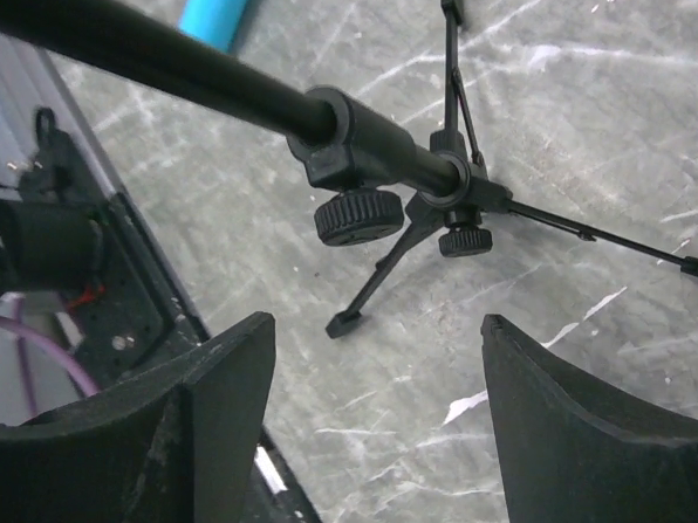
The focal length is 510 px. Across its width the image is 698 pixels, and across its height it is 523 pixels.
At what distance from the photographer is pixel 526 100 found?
0.812ft

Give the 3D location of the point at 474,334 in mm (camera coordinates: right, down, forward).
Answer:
(66, 38, 259)

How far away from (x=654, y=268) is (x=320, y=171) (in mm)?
176

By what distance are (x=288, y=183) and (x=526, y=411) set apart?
0.820 ft

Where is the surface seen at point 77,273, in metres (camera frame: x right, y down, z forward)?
(-0.190, 0.008, 0.374)

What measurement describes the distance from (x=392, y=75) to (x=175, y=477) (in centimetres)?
24.9

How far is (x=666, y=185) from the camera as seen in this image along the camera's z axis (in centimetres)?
21.6

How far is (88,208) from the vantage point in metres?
0.389

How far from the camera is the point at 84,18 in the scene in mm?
70

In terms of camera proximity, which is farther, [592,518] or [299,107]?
[299,107]

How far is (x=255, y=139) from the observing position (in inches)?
13.12

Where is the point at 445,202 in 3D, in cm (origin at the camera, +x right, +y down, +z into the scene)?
(3.7, -2.3, 19.3)

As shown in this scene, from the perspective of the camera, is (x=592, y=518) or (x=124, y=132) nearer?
(x=592, y=518)

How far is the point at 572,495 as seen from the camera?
6.7 cm

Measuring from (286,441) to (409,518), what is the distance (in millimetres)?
88

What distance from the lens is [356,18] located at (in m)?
0.297

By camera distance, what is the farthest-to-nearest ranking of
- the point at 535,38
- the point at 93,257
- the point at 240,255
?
the point at 93,257 > the point at 240,255 > the point at 535,38

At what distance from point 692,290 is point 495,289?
0.088m

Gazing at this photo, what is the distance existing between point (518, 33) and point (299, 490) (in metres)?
0.288

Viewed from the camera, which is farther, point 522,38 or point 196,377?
point 522,38

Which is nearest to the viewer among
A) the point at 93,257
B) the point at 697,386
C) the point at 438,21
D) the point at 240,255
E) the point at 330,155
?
the point at 330,155

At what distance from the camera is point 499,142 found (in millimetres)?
254

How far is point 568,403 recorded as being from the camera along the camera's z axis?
0.253 ft
